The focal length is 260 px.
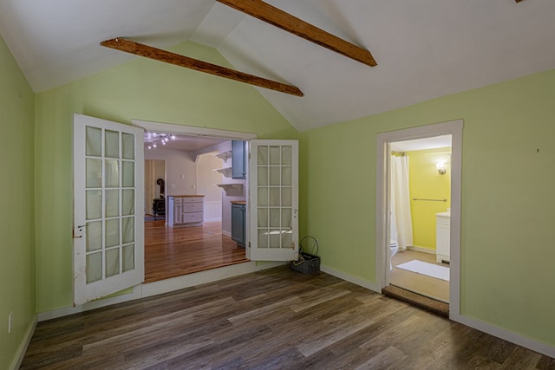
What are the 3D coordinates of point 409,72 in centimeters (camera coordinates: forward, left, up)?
(271, -140, 119)

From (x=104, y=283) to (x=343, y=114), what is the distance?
3.72 metres

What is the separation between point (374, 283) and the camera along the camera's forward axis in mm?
3461

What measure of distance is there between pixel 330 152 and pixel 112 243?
3.24m

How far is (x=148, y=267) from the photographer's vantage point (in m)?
3.93

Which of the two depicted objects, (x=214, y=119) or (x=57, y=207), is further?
(x=214, y=119)

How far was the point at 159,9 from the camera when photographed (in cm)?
243

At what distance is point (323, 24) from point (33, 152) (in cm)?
324

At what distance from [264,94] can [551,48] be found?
332 centimetres

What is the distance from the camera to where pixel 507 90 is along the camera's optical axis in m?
2.35

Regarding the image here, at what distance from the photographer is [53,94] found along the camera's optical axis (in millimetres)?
2756

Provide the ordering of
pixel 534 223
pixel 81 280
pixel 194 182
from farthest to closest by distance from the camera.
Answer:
1. pixel 194 182
2. pixel 81 280
3. pixel 534 223

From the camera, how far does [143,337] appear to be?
7.93 feet

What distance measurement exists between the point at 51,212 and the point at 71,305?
3.44 ft

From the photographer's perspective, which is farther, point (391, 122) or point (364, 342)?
point (391, 122)

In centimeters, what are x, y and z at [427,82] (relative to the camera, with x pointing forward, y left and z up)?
(272, -160, 109)

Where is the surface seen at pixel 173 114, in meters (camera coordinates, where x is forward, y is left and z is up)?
(3.50, 1.43, 0.96)

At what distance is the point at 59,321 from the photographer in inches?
106

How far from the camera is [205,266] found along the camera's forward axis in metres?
3.88

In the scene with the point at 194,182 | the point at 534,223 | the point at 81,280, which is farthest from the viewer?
the point at 194,182

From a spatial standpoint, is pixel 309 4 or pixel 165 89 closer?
pixel 309 4

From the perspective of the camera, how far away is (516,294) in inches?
90.9

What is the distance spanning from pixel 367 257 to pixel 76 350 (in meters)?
3.31
